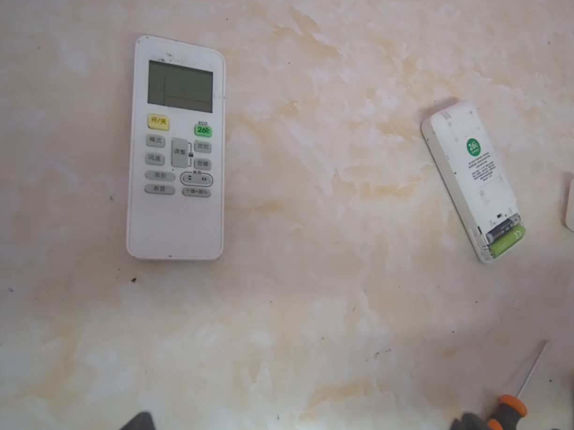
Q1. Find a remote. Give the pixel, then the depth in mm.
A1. <473, 175>, 264 millimetres

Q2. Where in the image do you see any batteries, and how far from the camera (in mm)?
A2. <507, 238>, 272 millimetres

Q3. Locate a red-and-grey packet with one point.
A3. Red-and-grey packet not visible.

